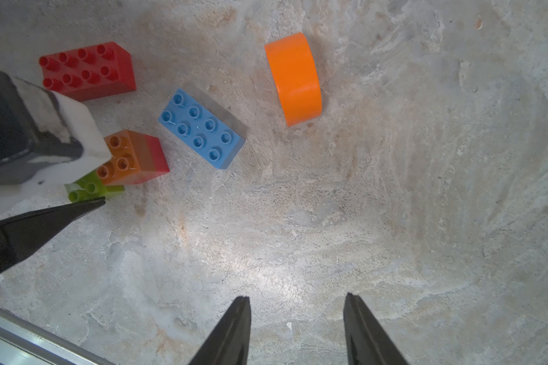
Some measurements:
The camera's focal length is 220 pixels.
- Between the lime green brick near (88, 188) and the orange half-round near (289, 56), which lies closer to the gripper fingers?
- the orange half-round
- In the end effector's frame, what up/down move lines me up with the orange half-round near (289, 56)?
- up: 0.089 m
